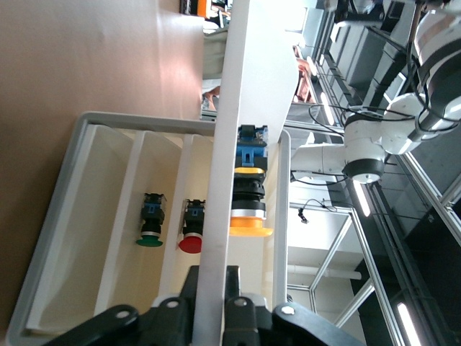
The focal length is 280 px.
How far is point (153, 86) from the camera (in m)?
0.685
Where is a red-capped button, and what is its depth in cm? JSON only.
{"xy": [192, 229], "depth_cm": 40.5}
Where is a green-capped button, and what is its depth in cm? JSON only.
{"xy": [150, 223], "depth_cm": 41.6}
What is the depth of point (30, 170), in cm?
30.3
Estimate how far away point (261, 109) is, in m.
0.283
